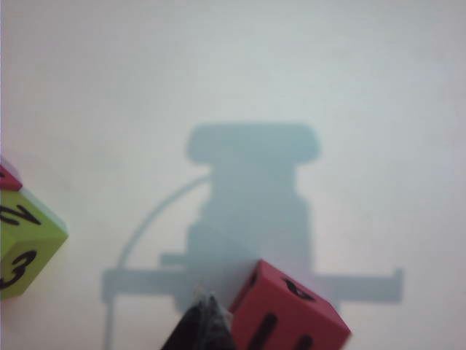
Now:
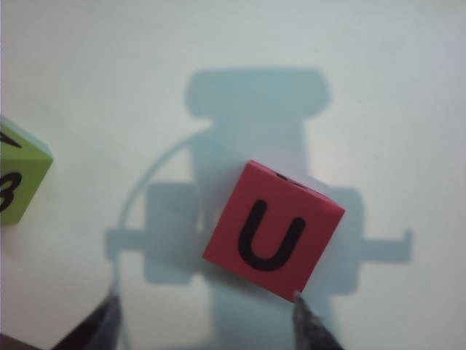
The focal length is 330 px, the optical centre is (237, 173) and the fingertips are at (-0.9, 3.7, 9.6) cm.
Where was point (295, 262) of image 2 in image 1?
out of view
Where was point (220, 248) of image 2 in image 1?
out of view
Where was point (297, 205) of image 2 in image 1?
[306, 322]
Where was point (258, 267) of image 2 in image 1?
out of view
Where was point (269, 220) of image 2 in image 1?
[278, 335]
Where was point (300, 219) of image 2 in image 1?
[308, 336]
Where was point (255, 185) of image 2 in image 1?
[266, 297]
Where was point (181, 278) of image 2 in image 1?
out of view
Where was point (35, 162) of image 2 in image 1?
[50, 239]
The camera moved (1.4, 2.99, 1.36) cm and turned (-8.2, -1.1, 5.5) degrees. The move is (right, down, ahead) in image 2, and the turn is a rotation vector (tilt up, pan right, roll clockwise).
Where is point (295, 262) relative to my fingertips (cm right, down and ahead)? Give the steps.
Same point in image 1: out of view, so can't triangulate
Depth by eye ≈ 15.7 cm
Right of the camera = (x - centre x) * depth / focal length = (295 - 237) * 15.7 / 330 = 2.8 cm
Down from the camera = (y - centre y) * depth / focal length = (262 - 173) * 15.7 / 330 = 4.2 cm
Offset = (right, down, depth) - fingertips = (2.8, 4.2, 15.7) - (-0.9, 3.7, 9.6) = (3.7, 0.5, 6.1) cm
Between the fingers? no
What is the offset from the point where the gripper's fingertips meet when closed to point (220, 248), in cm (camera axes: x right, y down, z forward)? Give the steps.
Same point in image 1: out of view, so can't triangulate
Depth by eye ≈ 16.0 cm
Right of the camera = (x - centre x) * depth / focal length = (220 - 237) * 16.0 / 330 = -0.8 cm
Down from the camera = (y - centre y) * depth / focal length = (248 - 173) * 16.0 / 330 = 3.6 cm
Offset = (right, down, depth) - fingertips = (-0.8, 3.6, 16.0) - (-0.9, 3.7, 9.6) = (0.1, -0.1, 6.4) cm
Between the fingers? no
